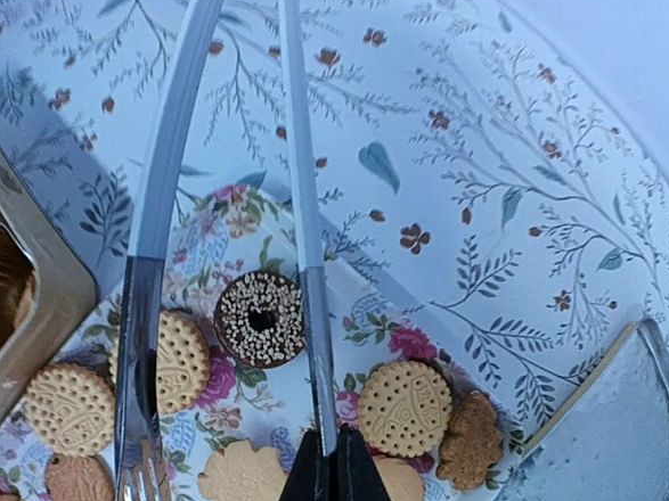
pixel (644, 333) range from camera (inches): 8
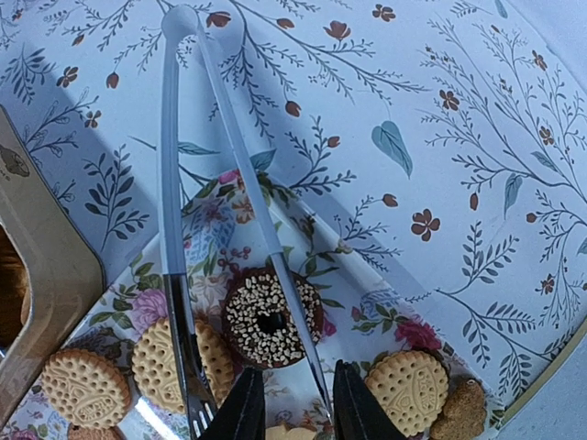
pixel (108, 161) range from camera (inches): 6
